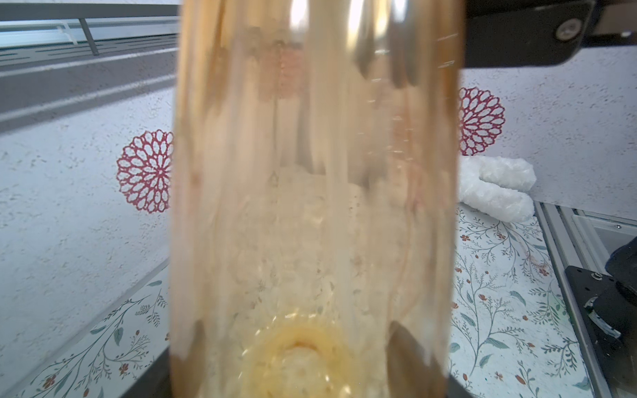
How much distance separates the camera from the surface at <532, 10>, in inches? 3.4 inches
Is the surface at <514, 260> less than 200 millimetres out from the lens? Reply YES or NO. NO
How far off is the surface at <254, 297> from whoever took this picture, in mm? 67 millimetres
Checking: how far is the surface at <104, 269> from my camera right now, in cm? 40.5 centimetres
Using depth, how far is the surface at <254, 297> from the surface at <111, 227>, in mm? 499 millimetres
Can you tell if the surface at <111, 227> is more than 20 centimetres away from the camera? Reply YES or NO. YES
